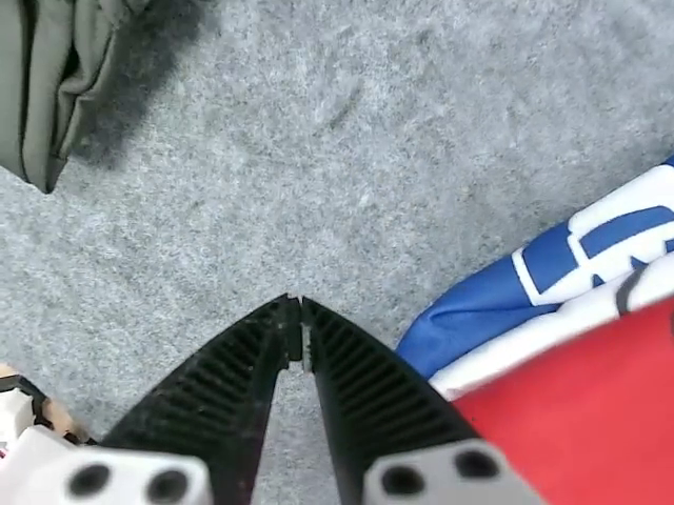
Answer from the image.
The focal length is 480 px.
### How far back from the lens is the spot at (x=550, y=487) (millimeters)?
~143 mm

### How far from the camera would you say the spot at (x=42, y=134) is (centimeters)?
~17.5 cm

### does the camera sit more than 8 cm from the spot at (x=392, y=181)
yes

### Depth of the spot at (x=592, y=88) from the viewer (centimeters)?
~16.6 cm

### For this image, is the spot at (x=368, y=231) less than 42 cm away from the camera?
yes

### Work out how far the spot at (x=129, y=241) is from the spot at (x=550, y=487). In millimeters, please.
~180 mm

